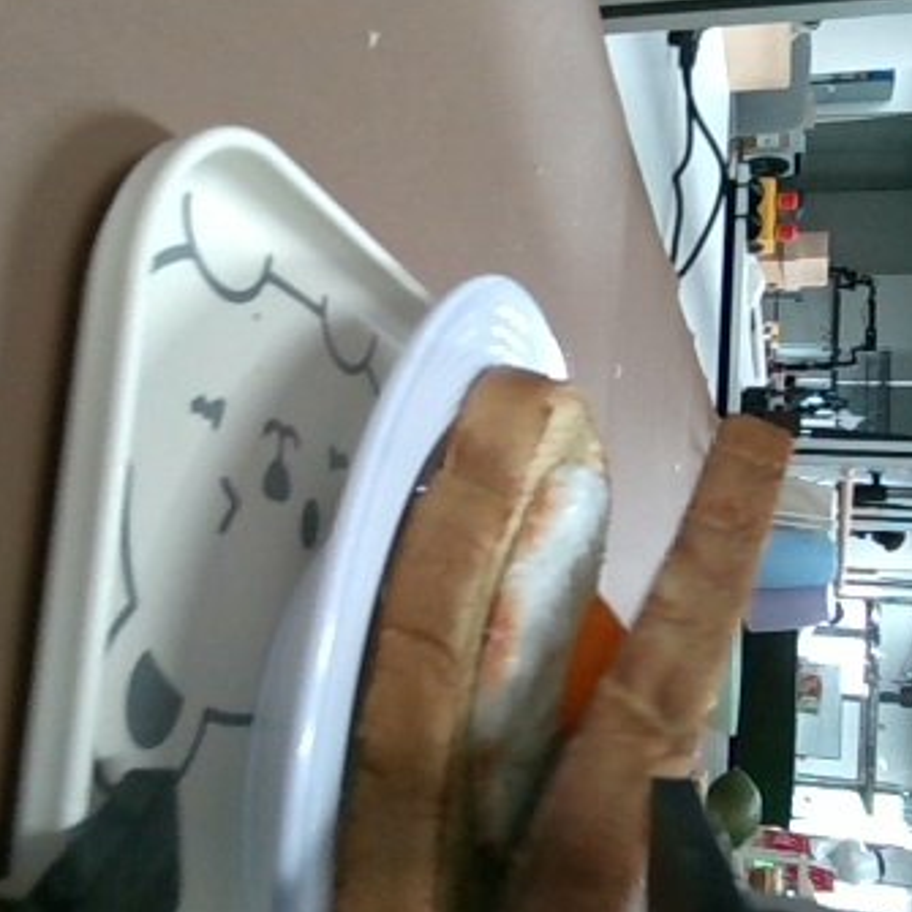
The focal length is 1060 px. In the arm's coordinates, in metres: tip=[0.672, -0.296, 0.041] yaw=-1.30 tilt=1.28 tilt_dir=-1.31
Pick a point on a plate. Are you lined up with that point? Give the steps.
Plate: at (366, 475)
Going straight down, the gripper lands at: (410, 854)
Gap right in the image ≈ 0.003 m
Gap up in the image ≈ 0.059 m
Image right, in the arm's axes = (cos(yaw), sin(yaw)) = (cos(-1.30), sin(-1.30)) = (0.267, -0.964)
Image up, in the arm's axes = (-sin(yaw), cos(yaw)) = (0.964, 0.267)
Move = gap right × image right + gap up × image up = 0.003 × (0.267, -0.964) + 0.059 × (0.964, 0.267) = (0.058, 0.013) m
Goal = tip + move = (0.672, -0.296) + (0.058, 0.013) = (0.730, -0.283) m
Length of the move = √(0.058² + 0.013²) = 0.059 m
Lined up (within 0.02 m)? 0.059 ≥ 0.02, so no
